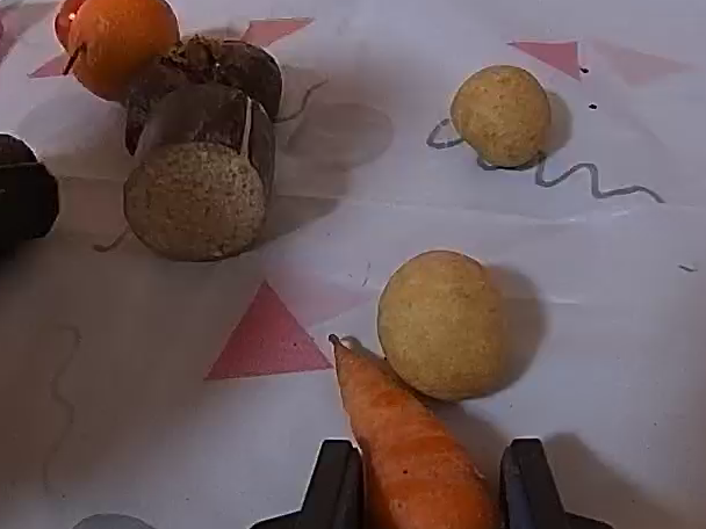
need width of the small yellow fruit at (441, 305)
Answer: 0.9 in.
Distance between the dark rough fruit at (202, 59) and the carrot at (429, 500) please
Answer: 5.5 in.
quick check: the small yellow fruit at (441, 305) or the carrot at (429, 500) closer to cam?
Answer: The carrot.
